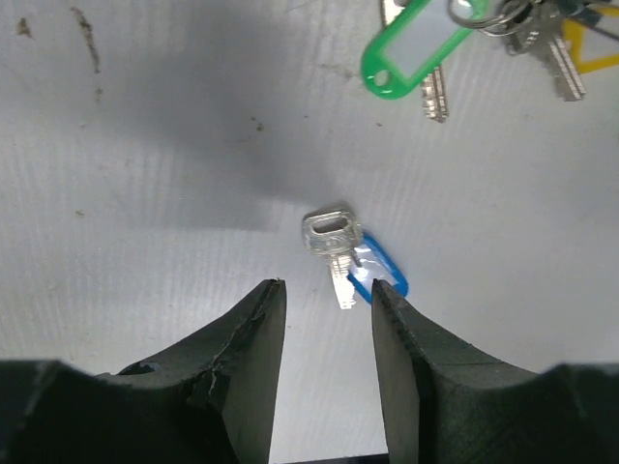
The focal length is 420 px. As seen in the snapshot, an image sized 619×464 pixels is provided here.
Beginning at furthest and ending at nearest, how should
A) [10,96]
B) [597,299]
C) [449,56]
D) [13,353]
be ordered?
[597,299], [13,353], [449,56], [10,96]

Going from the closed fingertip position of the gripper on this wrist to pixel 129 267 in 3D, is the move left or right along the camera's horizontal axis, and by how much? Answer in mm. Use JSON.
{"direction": "left", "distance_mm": 75}

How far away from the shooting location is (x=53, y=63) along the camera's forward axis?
121 mm

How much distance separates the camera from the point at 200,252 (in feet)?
0.547

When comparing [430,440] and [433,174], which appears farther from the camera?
[433,174]

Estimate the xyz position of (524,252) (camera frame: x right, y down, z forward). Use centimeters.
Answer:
(11.6, 1.1, 21.9)

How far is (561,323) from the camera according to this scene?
268mm

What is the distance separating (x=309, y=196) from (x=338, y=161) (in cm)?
1.8

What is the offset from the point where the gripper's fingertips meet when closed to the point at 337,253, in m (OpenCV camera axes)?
(0.005, -0.010, 0.029)

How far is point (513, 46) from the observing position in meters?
0.150

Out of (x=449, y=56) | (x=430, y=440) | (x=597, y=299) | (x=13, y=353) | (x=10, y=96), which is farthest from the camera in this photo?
(x=597, y=299)

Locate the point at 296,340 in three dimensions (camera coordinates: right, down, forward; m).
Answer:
(-0.006, 0.054, 0.209)

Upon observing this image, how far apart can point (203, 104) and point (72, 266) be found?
77 mm

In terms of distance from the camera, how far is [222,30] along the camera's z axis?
0.127 metres

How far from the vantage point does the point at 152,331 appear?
182mm

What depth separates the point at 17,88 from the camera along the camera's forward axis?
122 mm

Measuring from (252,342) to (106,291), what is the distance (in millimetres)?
100

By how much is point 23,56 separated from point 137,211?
5.5cm

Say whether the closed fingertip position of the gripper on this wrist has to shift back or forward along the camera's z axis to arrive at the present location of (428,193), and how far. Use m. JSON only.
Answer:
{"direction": "forward", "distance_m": 0.032}

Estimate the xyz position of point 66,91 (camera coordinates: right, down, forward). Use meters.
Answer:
(-0.071, -0.041, 0.125)

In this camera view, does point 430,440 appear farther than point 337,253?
No

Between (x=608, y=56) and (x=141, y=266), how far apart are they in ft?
0.660

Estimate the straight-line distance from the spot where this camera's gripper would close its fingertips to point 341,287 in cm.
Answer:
4.4

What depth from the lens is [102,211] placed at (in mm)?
148

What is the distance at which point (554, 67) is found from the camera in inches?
6.22

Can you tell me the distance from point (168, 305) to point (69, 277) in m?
0.038
